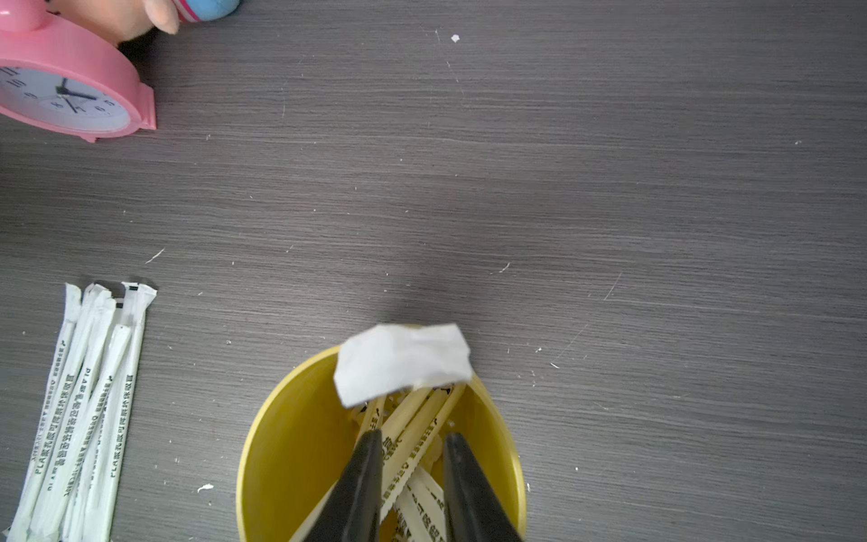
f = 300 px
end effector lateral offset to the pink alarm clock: 28.4 centimetres left.
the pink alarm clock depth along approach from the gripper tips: 22.0 centimetres.
